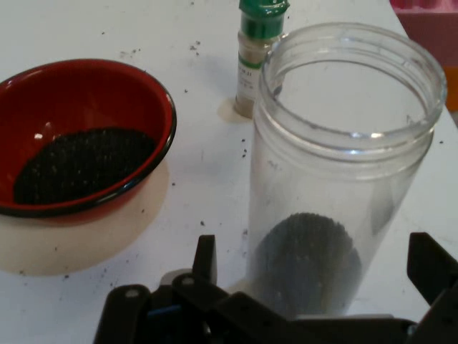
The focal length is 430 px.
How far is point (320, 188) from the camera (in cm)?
14.4
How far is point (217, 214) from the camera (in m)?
0.33
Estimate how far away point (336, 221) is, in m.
0.16
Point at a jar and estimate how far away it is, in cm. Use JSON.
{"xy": [337, 180], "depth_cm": 13.9}
